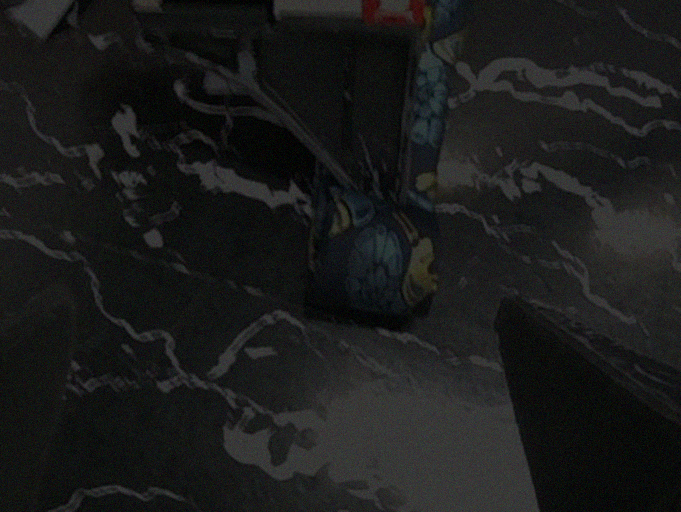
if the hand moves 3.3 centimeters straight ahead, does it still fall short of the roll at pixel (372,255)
Yes.
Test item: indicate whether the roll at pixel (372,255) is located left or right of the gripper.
Right.
